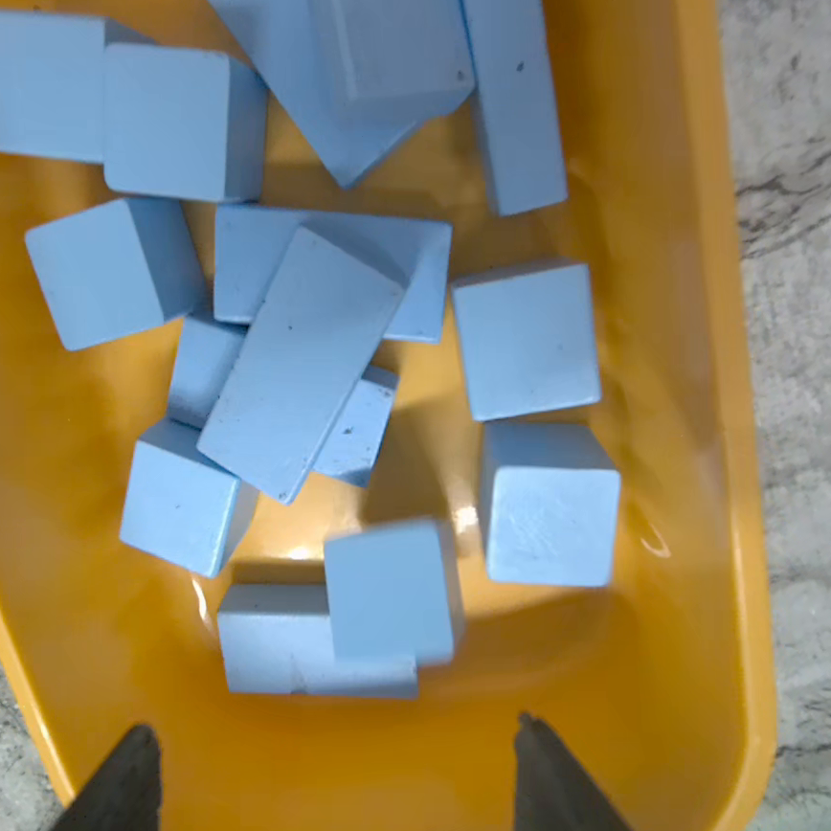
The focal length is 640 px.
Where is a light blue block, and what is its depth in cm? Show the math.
Pixel: (117, 264)
Edge pixels: (44, 295), (191, 244)
Apparent span = sqrt((191 - 44)**2 + (295 - 244)**2) = 156 px
Real span ~ 3.9 cm
Distance = focal length * real span / apparent span = 640 * 3.9 / 156 = 16.0 cm
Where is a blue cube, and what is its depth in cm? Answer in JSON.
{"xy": [187, 101], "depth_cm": 14.4}
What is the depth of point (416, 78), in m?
0.14
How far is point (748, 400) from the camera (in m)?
0.11
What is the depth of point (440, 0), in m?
0.13
